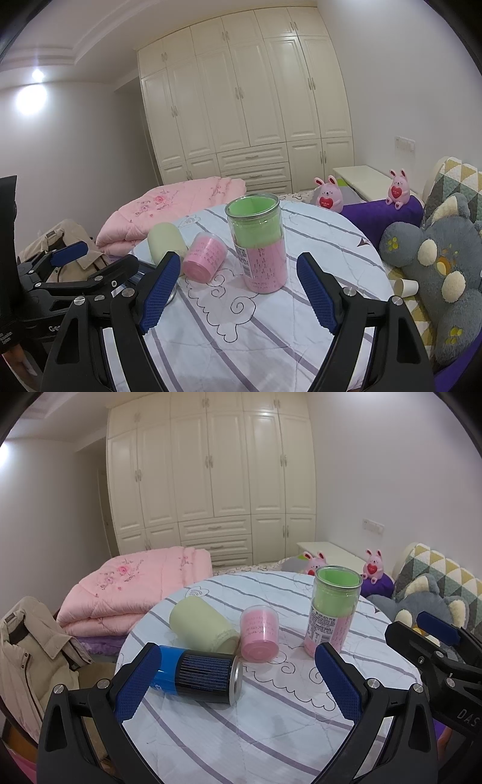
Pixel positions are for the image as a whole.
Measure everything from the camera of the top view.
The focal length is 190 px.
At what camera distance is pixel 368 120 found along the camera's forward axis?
1256 millimetres

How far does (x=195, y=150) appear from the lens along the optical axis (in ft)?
6.851

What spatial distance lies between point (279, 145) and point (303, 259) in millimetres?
1986

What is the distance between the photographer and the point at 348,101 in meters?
1.522

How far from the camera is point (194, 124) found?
1966 millimetres

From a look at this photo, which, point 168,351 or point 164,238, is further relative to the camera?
point 164,238

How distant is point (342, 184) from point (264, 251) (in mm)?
1285

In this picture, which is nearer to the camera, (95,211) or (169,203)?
(169,203)

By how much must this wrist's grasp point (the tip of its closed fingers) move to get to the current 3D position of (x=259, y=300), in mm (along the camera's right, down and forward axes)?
(29, 95, 107)

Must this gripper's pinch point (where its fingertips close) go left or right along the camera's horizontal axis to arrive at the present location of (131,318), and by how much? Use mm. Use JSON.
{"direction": "left", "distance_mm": 44}

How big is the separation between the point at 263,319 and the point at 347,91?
2206mm

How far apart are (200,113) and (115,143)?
1.805m

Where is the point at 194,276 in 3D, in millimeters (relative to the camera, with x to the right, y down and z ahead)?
(-72, 116, 290)

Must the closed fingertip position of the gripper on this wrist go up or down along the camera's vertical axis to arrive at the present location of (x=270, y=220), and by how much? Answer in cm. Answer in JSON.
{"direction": "up", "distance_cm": 2.2}

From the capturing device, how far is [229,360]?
0.156 meters

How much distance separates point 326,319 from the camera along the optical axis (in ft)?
0.218

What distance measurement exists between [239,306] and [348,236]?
245mm

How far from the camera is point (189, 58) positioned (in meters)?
1.621

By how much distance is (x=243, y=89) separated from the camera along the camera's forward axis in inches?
67.82

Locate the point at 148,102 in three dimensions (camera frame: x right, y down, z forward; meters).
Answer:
(-1.127, -1.326, 1.909)

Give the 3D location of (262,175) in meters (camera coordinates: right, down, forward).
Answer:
(0.283, -0.355, 2.077)

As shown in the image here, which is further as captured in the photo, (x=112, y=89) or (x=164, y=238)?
(x=112, y=89)

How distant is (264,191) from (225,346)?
2.023 meters

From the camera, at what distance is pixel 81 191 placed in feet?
6.274

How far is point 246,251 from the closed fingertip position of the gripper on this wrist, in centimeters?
9.7

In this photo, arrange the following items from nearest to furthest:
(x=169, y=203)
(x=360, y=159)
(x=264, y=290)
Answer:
(x=264, y=290) → (x=169, y=203) → (x=360, y=159)

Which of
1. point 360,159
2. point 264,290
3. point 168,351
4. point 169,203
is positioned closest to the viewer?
point 168,351
